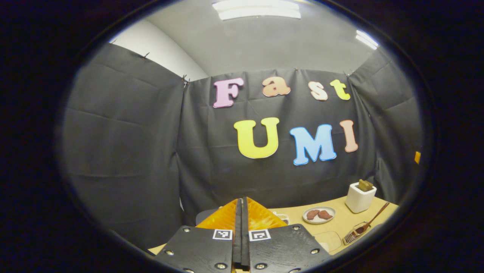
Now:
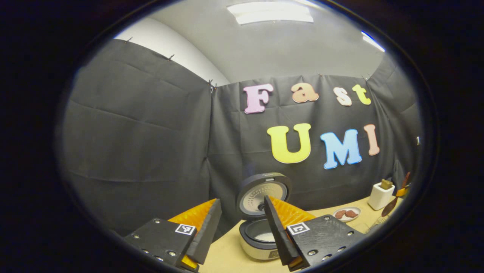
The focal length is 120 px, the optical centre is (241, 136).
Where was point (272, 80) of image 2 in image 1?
[243, 74]
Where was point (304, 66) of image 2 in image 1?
[285, 61]
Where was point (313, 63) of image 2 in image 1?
[295, 59]
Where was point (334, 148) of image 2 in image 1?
[305, 143]
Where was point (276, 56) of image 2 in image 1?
[256, 51]
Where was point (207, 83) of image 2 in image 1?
[181, 78]
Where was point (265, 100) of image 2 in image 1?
[234, 94]
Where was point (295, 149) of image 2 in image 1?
[262, 143]
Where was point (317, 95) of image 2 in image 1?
[288, 89]
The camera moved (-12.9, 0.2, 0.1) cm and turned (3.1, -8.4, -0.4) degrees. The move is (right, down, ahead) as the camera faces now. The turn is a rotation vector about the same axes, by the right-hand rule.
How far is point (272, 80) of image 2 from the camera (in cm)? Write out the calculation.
Same point in image 1: (243, 74)
Lens distortion: too large to triangulate
Depth ≈ 113.7 cm
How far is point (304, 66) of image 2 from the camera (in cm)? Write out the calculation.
Same point in image 1: (285, 61)
Lens distortion: too large to triangulate
Depth ≈ 212.2 cm
